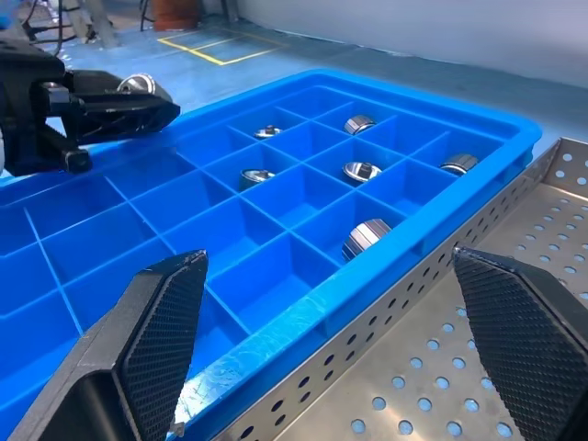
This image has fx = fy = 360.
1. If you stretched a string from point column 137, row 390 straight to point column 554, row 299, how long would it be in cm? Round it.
About 8 cm
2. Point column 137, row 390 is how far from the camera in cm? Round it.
About 6 cm
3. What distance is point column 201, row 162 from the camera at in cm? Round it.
About 34 cm
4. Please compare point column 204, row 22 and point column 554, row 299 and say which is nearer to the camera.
Point column 554, row 299
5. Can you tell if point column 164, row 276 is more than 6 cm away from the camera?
Yes
